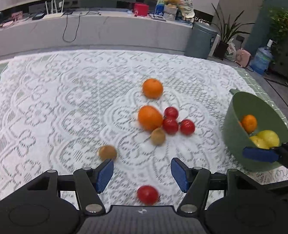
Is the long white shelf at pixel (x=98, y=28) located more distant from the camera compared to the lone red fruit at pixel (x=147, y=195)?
yes
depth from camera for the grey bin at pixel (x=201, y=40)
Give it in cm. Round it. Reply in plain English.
The depth of the grey bin at pixel (x=201, y=40) is 135 centimeters.
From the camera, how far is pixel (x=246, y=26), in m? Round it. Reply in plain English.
The camera is separated from pixel (x=246, y=26) by 1.67 meters.
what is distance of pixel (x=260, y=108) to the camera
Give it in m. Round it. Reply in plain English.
The camera sees pixel (x=260, y=108) at a depth of 0.34 meters.
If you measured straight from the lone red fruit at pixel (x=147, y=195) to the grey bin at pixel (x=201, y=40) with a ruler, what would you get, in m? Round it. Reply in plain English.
The lone red fruit at pixel (x=147, y=195) and the grey bin at pixel (x=201, y=40) are 1.52 meters apart.
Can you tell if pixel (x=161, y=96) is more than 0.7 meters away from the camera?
no
